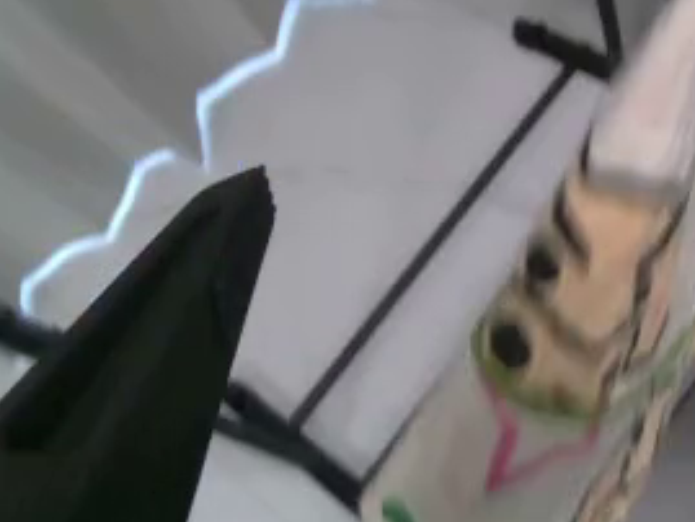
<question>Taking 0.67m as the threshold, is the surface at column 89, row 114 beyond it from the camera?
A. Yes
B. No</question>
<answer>A</answer>
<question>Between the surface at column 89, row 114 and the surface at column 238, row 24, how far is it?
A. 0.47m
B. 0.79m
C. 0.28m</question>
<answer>C</answer>
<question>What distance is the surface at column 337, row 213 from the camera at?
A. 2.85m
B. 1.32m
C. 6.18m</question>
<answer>B</answer>
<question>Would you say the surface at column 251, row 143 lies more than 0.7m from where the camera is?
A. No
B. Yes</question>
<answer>B</answer>
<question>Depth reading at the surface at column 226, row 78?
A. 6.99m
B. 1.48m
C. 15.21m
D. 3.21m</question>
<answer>B</answer>
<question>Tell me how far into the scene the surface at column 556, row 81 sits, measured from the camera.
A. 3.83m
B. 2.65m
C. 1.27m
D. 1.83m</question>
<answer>C</answer>
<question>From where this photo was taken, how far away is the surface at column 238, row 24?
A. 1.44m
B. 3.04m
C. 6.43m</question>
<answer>A</answer>
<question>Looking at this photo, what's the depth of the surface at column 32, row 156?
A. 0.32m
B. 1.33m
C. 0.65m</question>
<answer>B</answer>
